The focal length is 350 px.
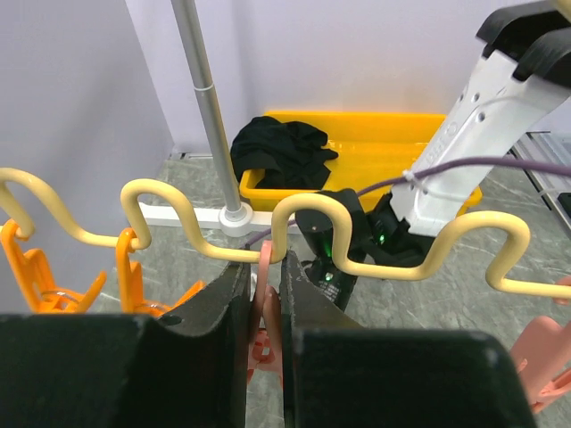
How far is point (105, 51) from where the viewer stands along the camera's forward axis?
1.760 ft

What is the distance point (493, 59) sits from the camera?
0.287 metres

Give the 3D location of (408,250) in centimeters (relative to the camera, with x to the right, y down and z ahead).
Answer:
(13.5, 3.7, 38.1)

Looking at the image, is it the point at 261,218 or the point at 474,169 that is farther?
the point at 261,218

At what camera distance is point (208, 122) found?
0.431m

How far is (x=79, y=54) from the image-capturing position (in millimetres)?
481

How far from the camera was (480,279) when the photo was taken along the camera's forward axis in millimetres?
490

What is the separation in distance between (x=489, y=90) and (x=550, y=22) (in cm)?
6.9

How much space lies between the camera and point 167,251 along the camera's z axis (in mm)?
560

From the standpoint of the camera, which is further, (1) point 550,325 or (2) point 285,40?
(2) point 285,40

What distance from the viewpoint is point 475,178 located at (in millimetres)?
334

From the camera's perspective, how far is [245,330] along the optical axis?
0.102 metres

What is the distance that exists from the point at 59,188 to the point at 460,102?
471mm

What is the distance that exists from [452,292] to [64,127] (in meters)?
0.565

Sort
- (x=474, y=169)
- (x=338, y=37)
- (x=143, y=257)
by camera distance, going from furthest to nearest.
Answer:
1. (x=338, y=37)
2. (x=143, y=257)
3. (x=474, y=169)

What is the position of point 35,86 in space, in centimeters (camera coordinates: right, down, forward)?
(-29.2, -15.2, 40.5)

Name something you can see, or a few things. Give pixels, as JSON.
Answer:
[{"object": "hanger", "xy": [261, 280]}]

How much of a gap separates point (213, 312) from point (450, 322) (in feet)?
1.472
